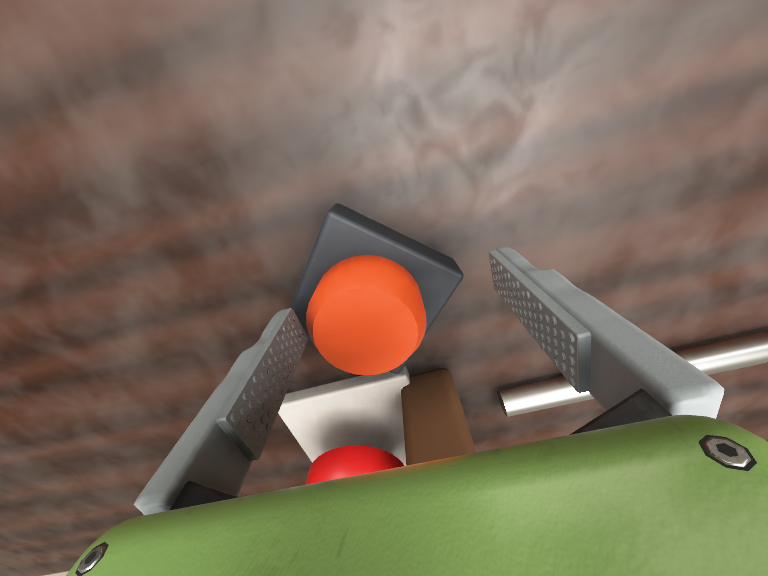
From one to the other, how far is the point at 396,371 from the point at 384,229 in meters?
0.101

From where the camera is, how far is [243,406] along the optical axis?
95 mm

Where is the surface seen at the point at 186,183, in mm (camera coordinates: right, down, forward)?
(-123, -65, 172)

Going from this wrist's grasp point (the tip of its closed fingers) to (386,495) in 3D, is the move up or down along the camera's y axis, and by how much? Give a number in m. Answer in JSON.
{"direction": "down", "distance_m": 0.025}

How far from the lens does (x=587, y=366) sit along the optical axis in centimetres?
7.6

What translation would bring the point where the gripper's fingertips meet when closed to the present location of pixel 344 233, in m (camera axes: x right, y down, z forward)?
(-0.026, -0.036, 0.009)

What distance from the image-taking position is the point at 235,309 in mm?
211

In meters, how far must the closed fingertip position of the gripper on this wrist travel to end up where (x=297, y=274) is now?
0.086

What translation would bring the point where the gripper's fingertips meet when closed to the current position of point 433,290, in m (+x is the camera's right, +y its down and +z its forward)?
(0.027, -0.004, 0.025)

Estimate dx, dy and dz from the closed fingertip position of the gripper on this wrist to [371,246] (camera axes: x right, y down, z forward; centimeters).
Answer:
(-1.1, -3.0, 1.3)

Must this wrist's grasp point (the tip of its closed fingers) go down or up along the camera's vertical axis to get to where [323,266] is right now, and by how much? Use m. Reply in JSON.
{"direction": "up", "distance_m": 0.019}

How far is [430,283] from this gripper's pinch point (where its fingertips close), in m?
0.035

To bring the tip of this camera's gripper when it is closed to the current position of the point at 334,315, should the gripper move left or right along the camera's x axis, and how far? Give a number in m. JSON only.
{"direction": "left", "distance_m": 0.029}

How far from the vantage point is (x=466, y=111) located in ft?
0.510

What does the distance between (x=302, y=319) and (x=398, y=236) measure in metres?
0.082

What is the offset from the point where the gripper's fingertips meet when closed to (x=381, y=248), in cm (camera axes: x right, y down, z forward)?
(-0.5, -2.9, 1.3)

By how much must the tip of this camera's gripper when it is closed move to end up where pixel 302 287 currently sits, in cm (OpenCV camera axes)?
(-5.4, -0.6, 2.4)

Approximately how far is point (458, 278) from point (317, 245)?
0.283ft

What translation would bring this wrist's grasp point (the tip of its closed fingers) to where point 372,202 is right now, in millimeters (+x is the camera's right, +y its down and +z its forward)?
(-11, -61, 31)

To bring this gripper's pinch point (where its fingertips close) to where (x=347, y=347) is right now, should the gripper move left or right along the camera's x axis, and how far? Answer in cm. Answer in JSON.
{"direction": "left", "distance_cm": 2.4}
